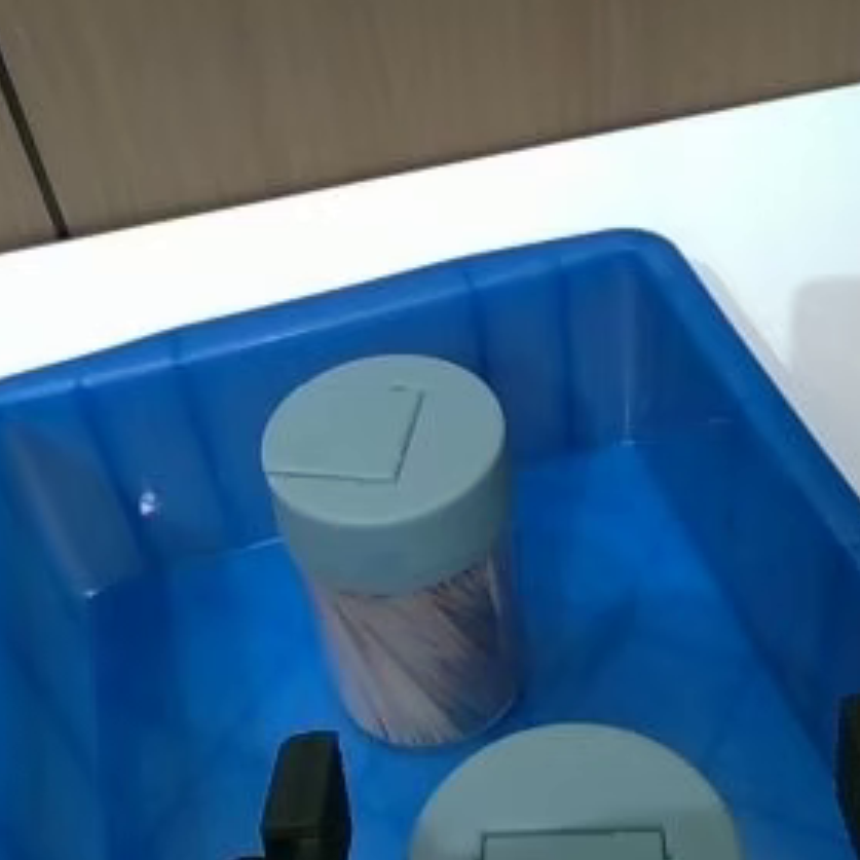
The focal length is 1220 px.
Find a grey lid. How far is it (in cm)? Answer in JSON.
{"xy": [389, 448], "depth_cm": 23.5}
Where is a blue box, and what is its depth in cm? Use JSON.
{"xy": [710, 587], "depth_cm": 30.7}
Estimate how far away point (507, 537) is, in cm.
25.1
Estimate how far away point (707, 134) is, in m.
0.495
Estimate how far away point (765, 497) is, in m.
0.262
